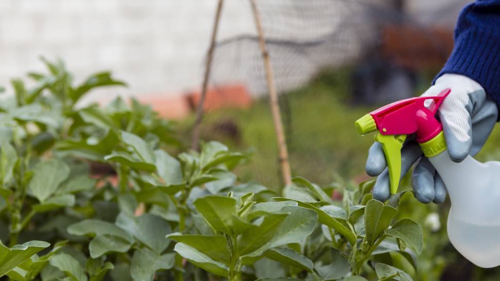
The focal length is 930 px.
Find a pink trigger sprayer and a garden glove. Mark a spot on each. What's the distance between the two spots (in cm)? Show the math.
Pink trigger sprayer: at (467, 183), depth ≈ 94.8 cm
Garden glove: at (457, 132), depth ≈ 91.3 cm
Offset in the image plane ≈ 5.2 cm
Depth offset = 94.8 - 91.3 = 3.5 cm
Distance = sqrt(offset in the image plane^2 + depth offset^2) = sqrt(5.2^2 + 3.5^2) = 6.3 cm
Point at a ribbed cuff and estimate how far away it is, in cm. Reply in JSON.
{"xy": [490, 64], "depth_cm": 100.2}
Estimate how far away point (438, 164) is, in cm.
94.9
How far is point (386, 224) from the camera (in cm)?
82.7
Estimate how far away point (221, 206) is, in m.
0.747
